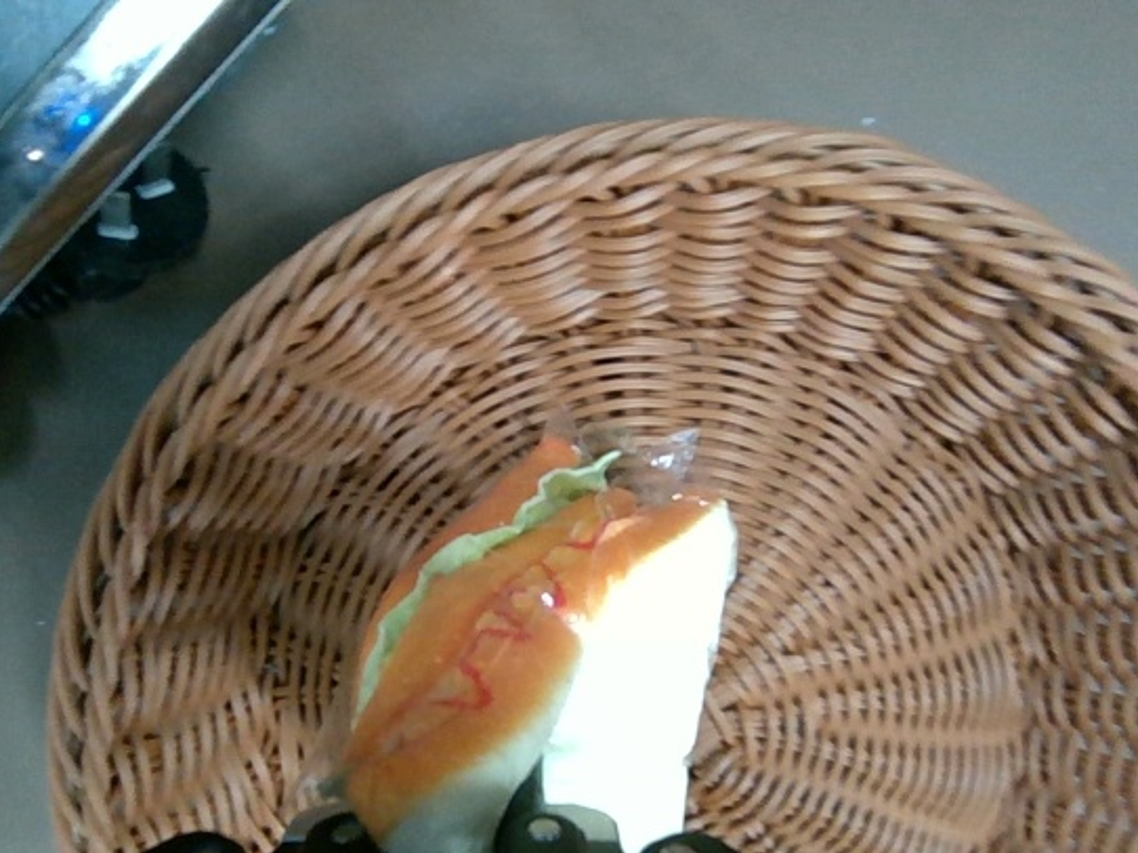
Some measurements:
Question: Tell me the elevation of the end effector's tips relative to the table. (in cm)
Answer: The drop is 7.8 cm.

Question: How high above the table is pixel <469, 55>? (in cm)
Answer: It's 0.0 cm up.

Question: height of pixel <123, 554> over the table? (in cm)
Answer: It's 5.5 cm up.

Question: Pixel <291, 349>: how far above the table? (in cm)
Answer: It's 4.7 cm up.

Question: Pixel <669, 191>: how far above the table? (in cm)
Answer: It's 5.1 cm up.

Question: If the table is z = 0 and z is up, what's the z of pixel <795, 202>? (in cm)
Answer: Its height is 5.1 cm.

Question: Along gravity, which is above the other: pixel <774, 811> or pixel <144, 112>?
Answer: It's pixel <144, 112>.

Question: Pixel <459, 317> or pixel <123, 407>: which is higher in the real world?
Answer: It's pixel <459, 317>.

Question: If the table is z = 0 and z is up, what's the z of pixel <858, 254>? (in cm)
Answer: Its height is 4.3 cm.

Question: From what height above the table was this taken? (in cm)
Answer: It's 23.4 cm up.

